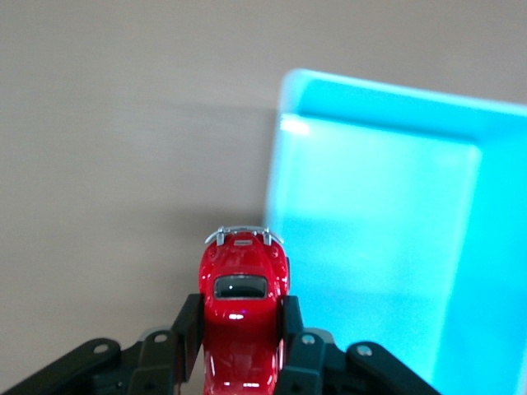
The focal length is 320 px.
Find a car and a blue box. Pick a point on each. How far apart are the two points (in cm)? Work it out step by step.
Car: at (244, 267), depth ≈ 14.8 cm
Blue box: at (398, 191), depth ≈ 35.7 cm
Difference across the image ≈ 16.4 cm
Depth difference = 35.7 - 14.8 = 20.9 cm
Total distance = sqrt(difference across the image^2 + depth difference^2) = sqrt(16.4^2 + 20.9^2) = 26.6 cm
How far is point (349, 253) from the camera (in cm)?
36.0
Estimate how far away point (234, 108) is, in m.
0.338
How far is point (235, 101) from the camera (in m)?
0.338
